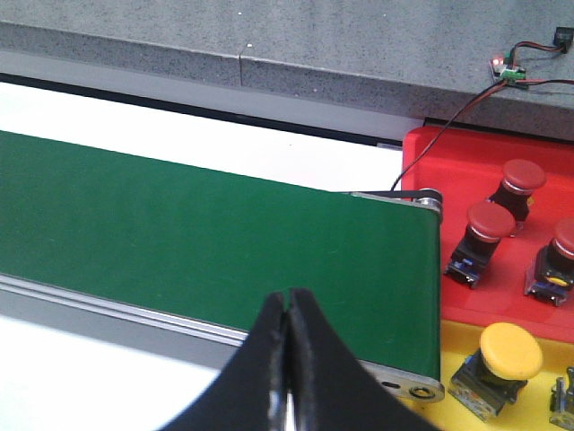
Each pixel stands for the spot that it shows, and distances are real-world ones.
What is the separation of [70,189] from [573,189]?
52.0cm

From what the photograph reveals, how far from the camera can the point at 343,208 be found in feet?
1.24

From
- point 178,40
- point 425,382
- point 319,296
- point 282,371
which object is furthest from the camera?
point 178,40

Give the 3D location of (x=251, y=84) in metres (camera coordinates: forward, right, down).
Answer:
(0.521, -0.038, -0.142)

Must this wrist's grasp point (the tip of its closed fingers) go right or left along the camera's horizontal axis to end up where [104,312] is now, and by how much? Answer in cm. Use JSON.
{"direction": "left", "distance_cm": 13.1}

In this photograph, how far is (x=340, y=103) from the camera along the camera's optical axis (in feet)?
1.68

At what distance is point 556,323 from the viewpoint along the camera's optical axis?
378 millimetres

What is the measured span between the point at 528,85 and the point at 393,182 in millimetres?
170

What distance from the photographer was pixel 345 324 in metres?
0.30

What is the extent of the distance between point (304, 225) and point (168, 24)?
345mm

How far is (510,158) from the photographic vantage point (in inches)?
19.98

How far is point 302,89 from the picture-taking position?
509 mm

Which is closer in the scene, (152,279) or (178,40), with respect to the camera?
(152,279)

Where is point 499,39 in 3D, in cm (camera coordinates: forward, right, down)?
(54.7, 26.4, -20.4)

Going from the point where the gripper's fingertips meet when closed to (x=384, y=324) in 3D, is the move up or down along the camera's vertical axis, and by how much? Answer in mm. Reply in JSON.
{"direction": "down", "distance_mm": 50}

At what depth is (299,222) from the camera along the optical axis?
0.37 m

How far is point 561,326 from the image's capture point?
37.6 centimetres

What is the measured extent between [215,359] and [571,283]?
11.57 inches

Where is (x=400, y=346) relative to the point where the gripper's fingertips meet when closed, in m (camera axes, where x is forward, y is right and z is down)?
(0.177, 0.074, 0.061)

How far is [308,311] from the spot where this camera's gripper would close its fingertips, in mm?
20

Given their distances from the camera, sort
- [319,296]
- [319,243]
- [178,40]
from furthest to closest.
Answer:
1. [178,40]
2. [319,243]
3. [319,296]

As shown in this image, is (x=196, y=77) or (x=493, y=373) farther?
(x=196, y=77)

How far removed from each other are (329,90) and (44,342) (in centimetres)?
37.2

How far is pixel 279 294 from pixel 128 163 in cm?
33.9

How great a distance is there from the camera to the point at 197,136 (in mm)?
559

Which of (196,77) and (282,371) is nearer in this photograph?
(282,371)

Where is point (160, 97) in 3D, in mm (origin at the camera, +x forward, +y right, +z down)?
(589, -165, -143)
